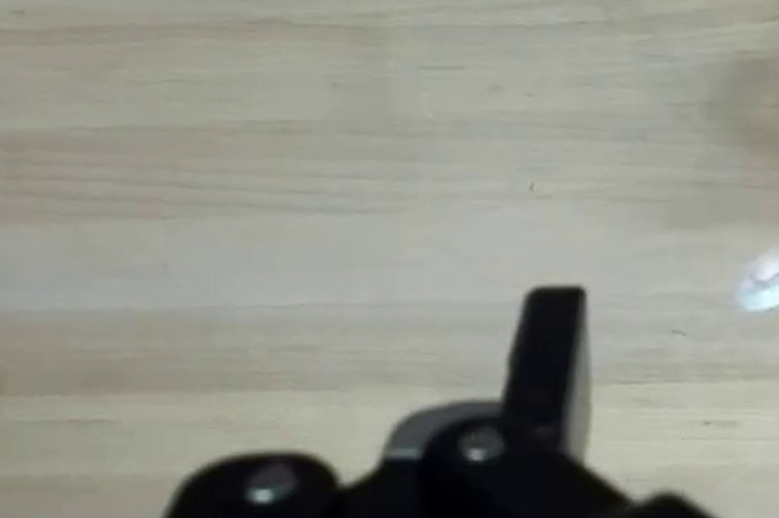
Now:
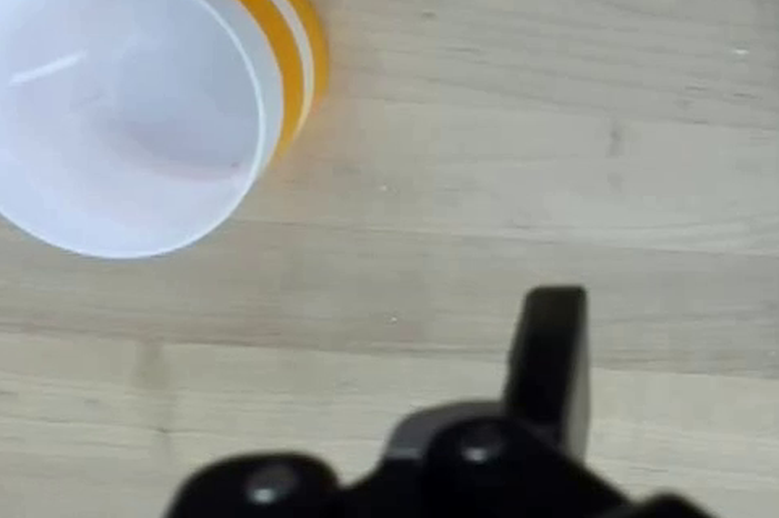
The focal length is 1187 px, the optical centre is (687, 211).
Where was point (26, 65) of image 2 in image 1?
out of view
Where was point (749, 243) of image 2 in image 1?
out of view
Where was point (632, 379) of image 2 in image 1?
out of view
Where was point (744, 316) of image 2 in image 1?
out of view
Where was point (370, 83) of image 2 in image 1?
out of view
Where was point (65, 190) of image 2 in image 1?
out of view
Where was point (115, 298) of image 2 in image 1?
out of view
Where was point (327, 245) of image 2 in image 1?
out of view
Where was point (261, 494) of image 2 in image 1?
on the gripper
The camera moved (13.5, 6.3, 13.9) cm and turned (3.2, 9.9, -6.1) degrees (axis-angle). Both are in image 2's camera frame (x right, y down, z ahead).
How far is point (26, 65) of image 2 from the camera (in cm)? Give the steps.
Same point in image 1: out of view, so can't triangulate
Depth by eye ≈ 29.5 cm
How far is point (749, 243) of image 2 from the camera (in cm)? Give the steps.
Same point in image 1: out of view, so can't triangulate
Depth by eye ≈ 38.4 cm
